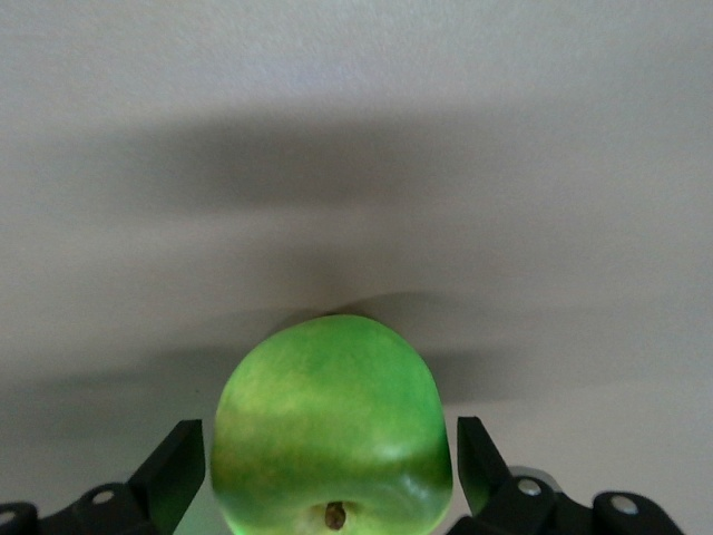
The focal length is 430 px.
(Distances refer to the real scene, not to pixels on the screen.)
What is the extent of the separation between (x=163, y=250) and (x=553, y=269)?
0.15m

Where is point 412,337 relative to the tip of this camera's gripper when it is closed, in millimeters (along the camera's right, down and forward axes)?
(33, -32, 14)

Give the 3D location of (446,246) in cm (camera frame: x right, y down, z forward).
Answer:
(3.2, -0.8, 16.0)

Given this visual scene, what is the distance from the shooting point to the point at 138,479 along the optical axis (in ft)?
0.37

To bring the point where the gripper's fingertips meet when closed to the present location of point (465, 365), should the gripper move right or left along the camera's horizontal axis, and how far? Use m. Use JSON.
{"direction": "right", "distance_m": 0.056}

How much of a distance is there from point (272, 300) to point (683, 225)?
15.6 cm

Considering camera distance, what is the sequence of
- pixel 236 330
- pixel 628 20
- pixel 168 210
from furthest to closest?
pixel 236 330 > pixel 168 210 > pixel 628 20

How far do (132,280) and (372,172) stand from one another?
0.10 metres

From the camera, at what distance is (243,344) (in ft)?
0.59

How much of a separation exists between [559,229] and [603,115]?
40mm

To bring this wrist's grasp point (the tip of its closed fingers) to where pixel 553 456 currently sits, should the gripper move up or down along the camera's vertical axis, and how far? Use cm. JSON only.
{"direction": "down", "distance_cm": 3.2}

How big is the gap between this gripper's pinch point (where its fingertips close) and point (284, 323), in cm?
4.4

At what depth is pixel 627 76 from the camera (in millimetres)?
134

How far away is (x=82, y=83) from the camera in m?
0.14

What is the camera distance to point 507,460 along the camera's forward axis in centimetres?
21.1

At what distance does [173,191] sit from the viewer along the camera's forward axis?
0.15 metres

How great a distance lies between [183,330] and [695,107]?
20.1 centimetres

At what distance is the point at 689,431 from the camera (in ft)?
0.66

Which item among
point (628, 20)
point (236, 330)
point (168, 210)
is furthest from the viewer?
point (236, 330)

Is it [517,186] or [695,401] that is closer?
[517,186]

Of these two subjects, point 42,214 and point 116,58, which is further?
point 42,214

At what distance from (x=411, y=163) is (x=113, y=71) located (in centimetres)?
9.9

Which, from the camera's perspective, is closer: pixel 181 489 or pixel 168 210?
pixel 181 489

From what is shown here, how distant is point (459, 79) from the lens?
5.31 inches

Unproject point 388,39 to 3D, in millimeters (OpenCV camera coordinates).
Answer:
(9, -70, 130)

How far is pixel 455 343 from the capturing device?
0.18 m

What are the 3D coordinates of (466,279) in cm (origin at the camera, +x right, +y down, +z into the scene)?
(4.1, 0.4, 16.6)
